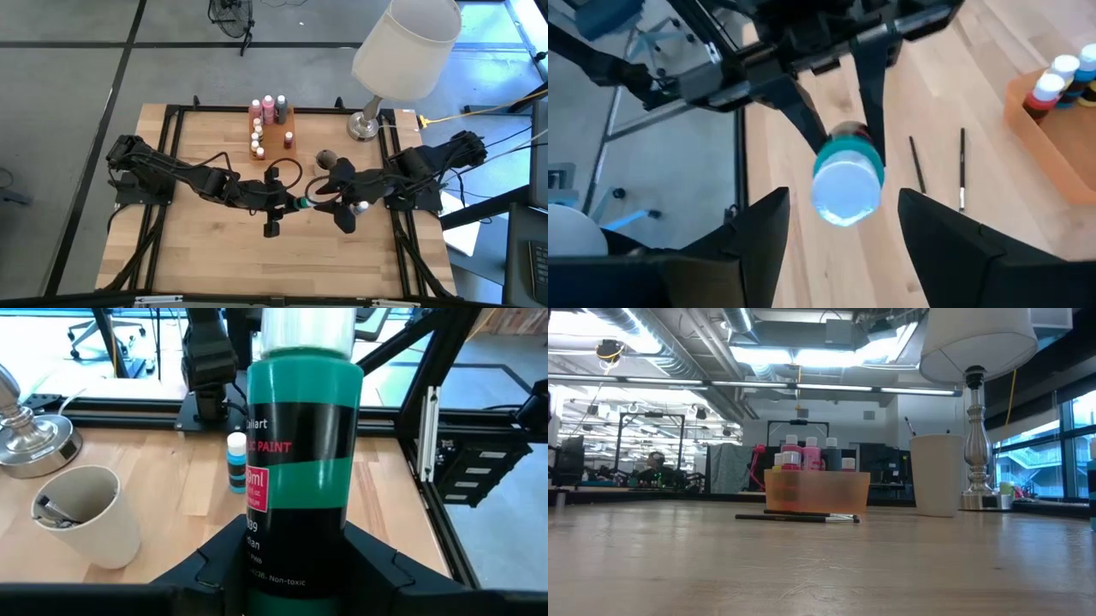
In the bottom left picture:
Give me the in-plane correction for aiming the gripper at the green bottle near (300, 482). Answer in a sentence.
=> Aligning the claw with the green bottle near (300, 482) in the tool frame takes 1 mm right and 28 mm up.
